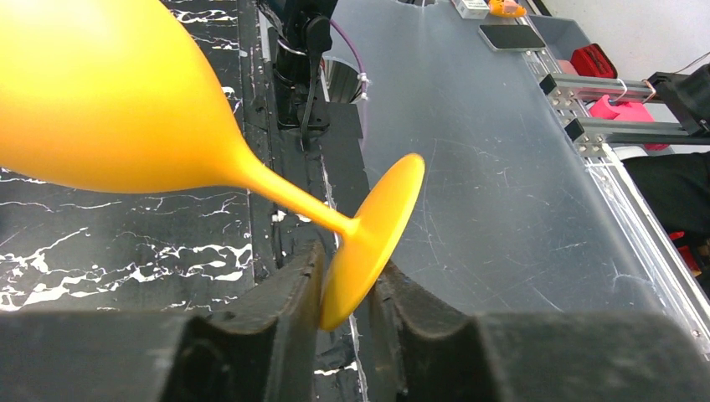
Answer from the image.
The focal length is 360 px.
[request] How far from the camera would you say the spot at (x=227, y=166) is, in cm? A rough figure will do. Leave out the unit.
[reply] 13
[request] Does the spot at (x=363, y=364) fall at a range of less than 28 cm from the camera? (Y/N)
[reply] N.
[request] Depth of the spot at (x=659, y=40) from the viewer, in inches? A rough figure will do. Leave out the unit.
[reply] 73
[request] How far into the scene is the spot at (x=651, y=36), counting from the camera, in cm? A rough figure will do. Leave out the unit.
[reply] 188
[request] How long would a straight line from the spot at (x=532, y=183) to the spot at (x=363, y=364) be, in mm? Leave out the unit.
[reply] 374
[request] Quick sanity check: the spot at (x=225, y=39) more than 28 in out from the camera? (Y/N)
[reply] N.
